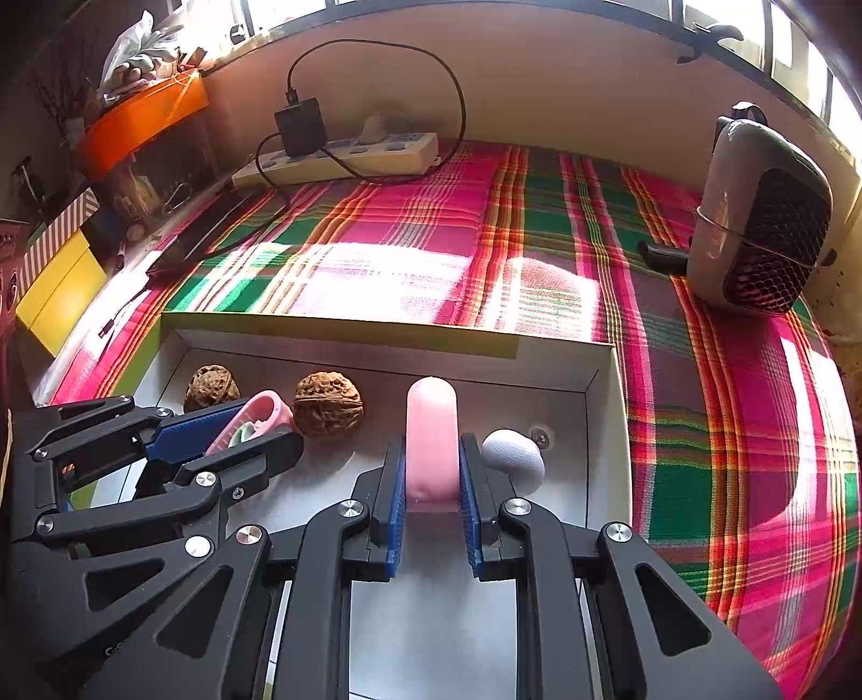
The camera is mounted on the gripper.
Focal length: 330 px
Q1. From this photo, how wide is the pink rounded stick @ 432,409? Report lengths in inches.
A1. Approximately 0.7 in.

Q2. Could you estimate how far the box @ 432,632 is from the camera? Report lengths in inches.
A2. 3.5 in.

